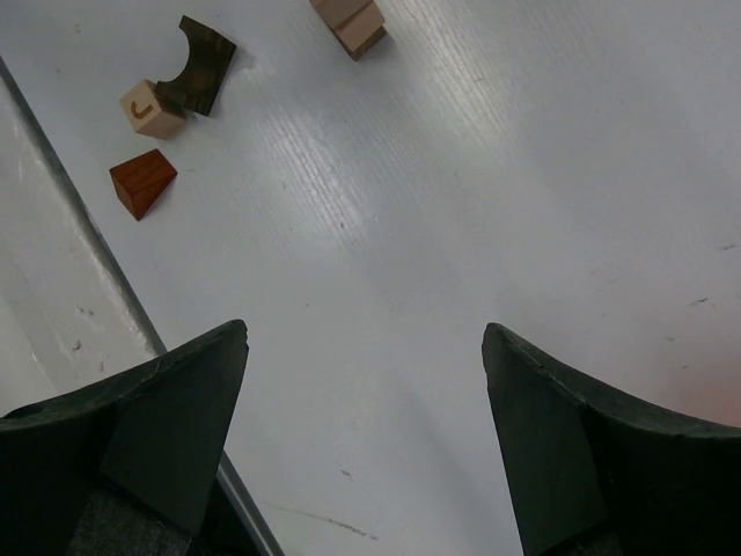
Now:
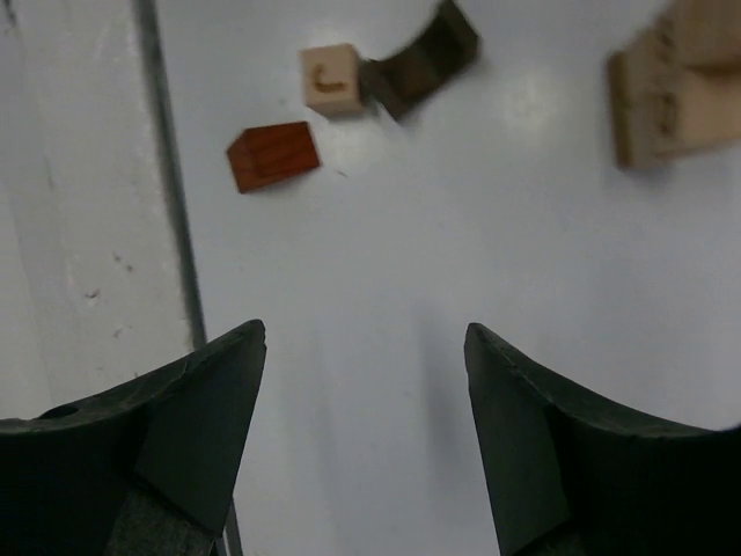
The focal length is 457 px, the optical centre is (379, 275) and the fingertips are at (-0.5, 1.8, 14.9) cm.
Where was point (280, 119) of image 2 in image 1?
[135, 154]
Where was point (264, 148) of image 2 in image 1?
[128, 176]
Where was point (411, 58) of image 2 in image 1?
[191, 69]
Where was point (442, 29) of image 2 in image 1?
[196, 40]
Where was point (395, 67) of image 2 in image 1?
[184, 80]
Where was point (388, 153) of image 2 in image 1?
[214, 141]
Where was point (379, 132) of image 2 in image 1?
[203, 131]
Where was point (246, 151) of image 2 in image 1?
[118, 184]
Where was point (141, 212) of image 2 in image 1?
[83, 268]
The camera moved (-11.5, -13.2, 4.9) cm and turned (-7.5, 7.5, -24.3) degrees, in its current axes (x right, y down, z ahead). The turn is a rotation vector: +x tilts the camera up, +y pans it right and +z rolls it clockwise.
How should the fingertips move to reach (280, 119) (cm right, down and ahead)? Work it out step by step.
Same point in image 1: (135, 154)
Lens distortion: small
With the camera's turn undone = (135, 154) rotated by (7.5, -7.5, 24.3) degrees = (133, -42)
Disparity in y = -42 - 119 = -161 px
Pixels from centre = -42 - 275 = -317 px
Depth = (focal length · move down - pixels from centre · move ahead) / disparity = (457 · (-13.2) - (-317) · 4.9) / (-161) = (-6032.4 - (-1553.3)) / (-161) = -4479.1 / (-161) = 27.8 cm
Right of the camera = (x - centre x) · depth / focal length = (280 - 379) · 27.8 / 457 = -6.0 cm
Down from the camera = (y - centre y) · depth / focal length = (119 - 275) · 27.8 / 457 = -9.5 cm
From the fingertips = (right, down, depth) - fingertips = (-6.0, -9.5, 27.8) - (-0.5, 1.8, 14.9) = (-5.5, -11.3, 12.9) cm
Between the fingers? no
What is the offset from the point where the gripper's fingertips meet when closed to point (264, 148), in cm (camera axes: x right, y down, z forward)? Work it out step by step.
Same point in image 1: (128, 176)
Lens distortion: small
With the camera's turn undone = (128, 176) rotated by (7.5, -7.5, 24.3) degrees = (116, -22)
Disparity in y = -22 - 148 = -170 px
Pixels from centre = -22 - 275 = -297 px
Depth = (focal length · move down - pixels from centre · move ahead) / disparity = (457 · (-13.2) - (-297) · 4.9) / (-170) = (-6032.4 - (-1455.3)) / (-170) = -4577.1 / (-170) = 26.9 cm
Right of the camera = (x - centre x) · depth / focal length = (264 - 379) · 26.9 / 457 = -6.8 cm
Down from the camera = (y - centre y) · depth / focal length = (148 - 275) · 26.9 / 457 = -7.5 cm
From the fingertips = (right, down, depth) - fingertips = (-6.8, -7.5, 26.9) - (-0.5, 1.8, 14.9) = (-6.3, -9.3, 12.0) cm
Between the fingers? no
